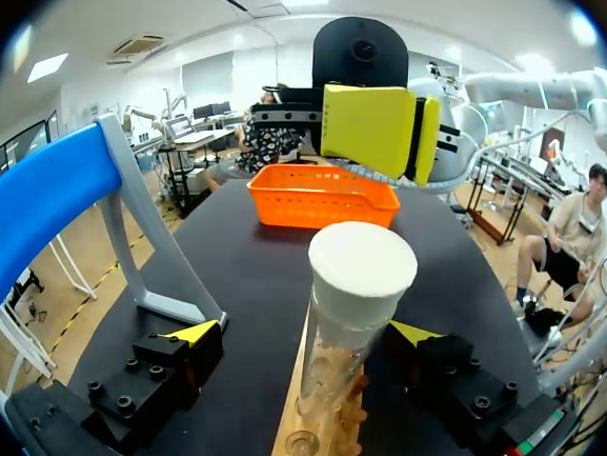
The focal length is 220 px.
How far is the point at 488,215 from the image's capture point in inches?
84.49

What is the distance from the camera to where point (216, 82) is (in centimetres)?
446.2

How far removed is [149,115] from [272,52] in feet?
11.654

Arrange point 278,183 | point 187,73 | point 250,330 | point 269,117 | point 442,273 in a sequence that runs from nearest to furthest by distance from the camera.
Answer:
point 269,117 → point 250,330 → point 442,273 → point 278,183 → point 187,73

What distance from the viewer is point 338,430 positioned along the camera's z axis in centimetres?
13.8

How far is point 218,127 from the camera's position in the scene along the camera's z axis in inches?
182.45

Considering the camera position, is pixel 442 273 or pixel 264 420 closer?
pixel 264 420

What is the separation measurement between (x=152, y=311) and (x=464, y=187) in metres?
3.952

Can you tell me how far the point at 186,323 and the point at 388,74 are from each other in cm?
35.0

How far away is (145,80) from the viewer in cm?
333.7

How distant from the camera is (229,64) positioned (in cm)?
415.6

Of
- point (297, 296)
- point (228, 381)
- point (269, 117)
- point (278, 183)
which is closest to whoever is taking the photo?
point (269, 117)

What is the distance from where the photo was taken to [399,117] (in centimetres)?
7.9

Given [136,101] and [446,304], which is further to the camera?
[136,101]

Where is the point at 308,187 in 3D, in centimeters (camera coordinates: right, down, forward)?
(1.3, -9.8, 54.1)

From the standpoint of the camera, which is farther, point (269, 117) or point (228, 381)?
point (228, 381)

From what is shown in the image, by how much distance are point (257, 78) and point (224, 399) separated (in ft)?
18.526

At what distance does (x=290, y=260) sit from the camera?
1.209ft

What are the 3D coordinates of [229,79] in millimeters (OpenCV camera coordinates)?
(-1777, -3683, 4390)

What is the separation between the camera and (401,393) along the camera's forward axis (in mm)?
177

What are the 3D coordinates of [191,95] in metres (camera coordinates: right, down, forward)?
(-2.949, -3.616, 4.672)

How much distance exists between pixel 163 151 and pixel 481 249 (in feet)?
9.724

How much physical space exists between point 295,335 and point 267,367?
0.054 metres
